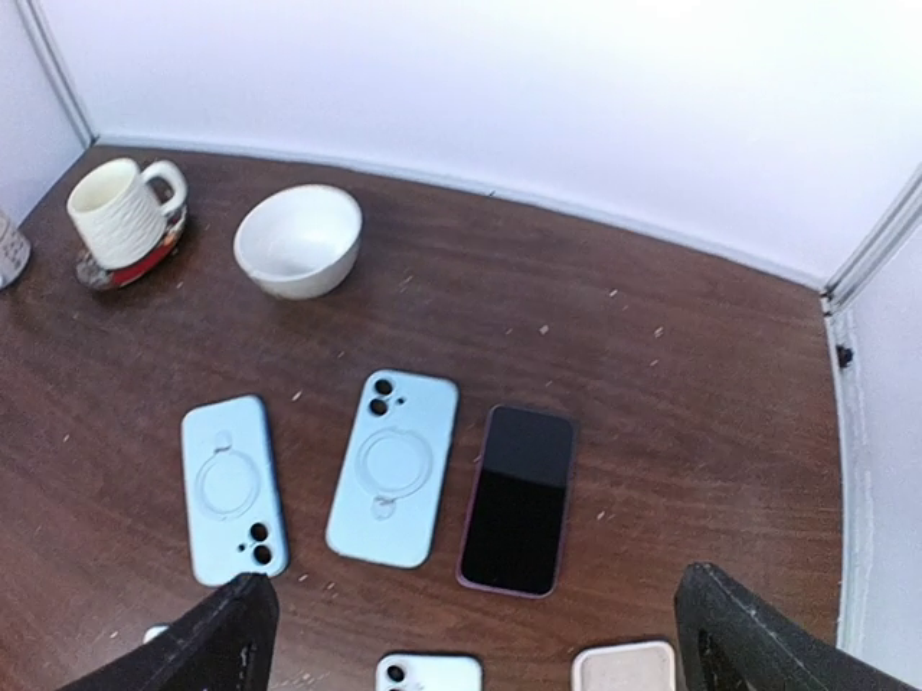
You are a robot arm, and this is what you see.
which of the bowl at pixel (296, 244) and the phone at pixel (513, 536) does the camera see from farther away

the bowl

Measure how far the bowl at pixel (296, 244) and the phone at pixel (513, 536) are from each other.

~13.0 inches

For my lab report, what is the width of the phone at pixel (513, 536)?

~2.8 inches

